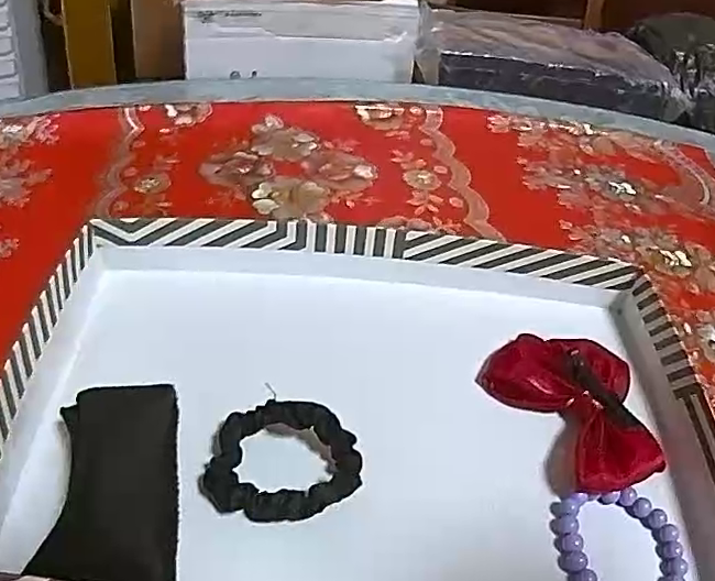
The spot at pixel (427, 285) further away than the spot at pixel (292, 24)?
no
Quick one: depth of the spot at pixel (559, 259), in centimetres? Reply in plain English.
Roughly 38.9 centimeters from the viewpoint.
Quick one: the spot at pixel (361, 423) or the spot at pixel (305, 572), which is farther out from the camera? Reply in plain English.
The farther one is the spot at pixel (361, 423).
